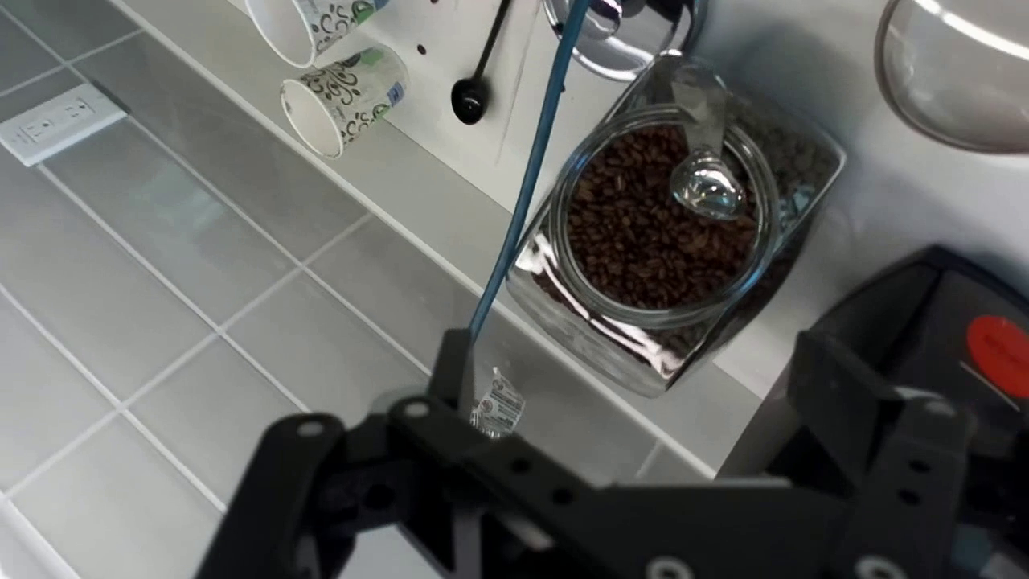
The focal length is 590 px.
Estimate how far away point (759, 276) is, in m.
0.315
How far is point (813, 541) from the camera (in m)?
0.083
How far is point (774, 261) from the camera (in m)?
0.343
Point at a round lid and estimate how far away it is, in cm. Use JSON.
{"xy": [633, 29], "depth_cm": 42.0}
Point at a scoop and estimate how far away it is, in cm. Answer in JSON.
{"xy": [705, 186], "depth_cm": 33.4}
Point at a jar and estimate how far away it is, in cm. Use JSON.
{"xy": [641, 344], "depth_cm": 34.4}
